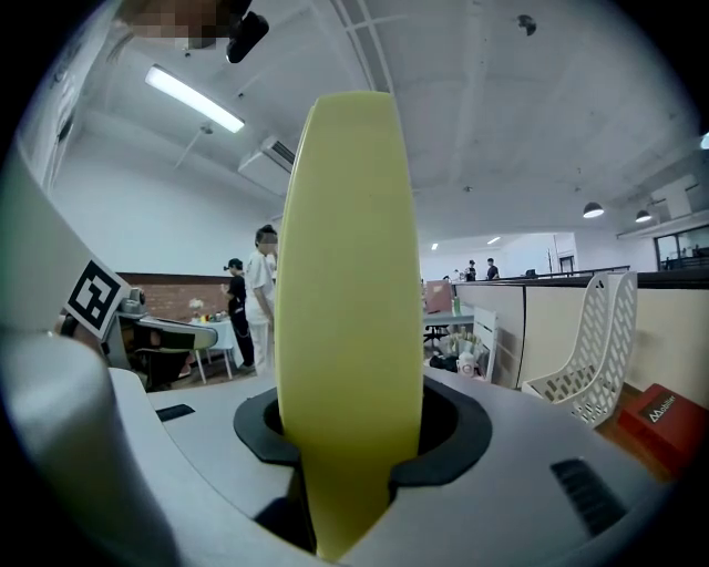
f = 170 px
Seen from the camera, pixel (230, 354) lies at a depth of 181.2 cm.
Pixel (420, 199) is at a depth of 378.2 cm.
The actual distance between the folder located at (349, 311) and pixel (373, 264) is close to 2.0 cm.
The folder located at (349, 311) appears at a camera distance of 5.9 cm.
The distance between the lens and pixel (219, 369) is 181.3 cm.
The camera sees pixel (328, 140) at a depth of 7.1 cm.
